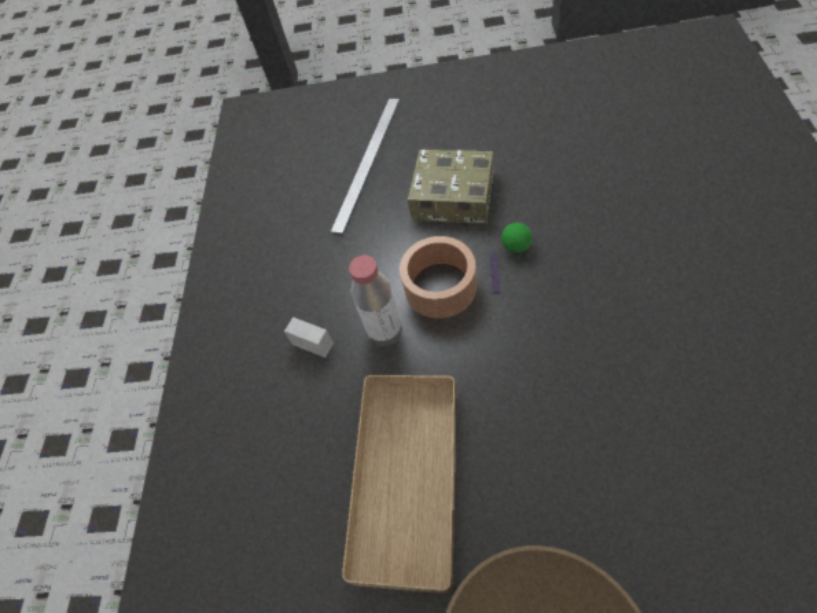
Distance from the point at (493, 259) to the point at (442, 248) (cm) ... 7.3 cm
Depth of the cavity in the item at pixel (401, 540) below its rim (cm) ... 2.8 cm
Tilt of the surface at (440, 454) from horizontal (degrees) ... 0 degrees
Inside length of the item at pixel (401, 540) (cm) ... 21.4 cm
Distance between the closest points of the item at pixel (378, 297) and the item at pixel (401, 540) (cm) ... 5.3 cm
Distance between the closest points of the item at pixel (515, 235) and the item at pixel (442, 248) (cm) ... 5.1 cm
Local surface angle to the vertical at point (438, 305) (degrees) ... 0 degrees
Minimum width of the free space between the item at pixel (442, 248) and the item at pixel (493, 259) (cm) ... 1.9 cm
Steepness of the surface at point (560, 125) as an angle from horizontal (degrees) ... 0 degrees
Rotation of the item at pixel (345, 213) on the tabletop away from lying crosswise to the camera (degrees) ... 74 degrees
